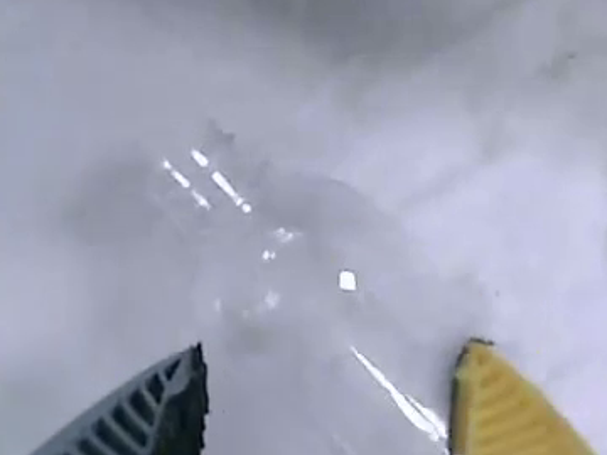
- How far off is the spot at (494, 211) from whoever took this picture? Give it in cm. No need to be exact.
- 17 centimetres
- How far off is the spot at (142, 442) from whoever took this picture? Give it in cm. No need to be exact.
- 10 centimetres
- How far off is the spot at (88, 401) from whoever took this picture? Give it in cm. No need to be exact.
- 16 centimetres
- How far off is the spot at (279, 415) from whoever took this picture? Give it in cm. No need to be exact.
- 17 centimetres
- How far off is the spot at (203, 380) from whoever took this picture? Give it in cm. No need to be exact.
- 12 centimetres
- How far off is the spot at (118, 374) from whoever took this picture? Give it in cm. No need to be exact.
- 16 centimetres
